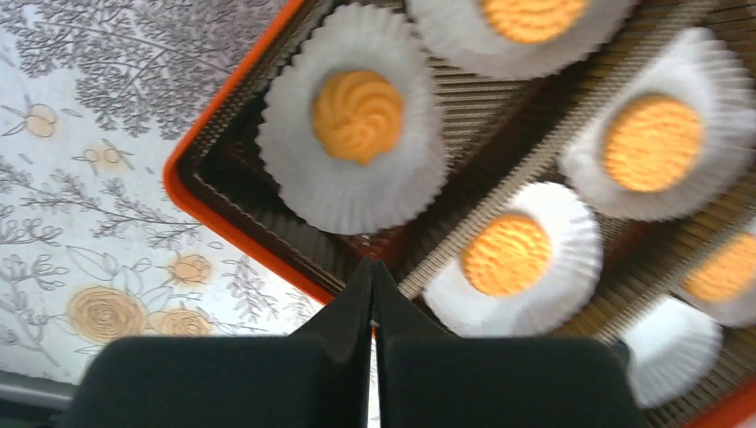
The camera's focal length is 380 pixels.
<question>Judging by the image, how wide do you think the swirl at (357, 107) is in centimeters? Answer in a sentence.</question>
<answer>I'd say 3.9 cm.</answer>
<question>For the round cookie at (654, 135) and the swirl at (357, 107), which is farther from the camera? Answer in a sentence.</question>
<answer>My answer is the round cookie.</answer>
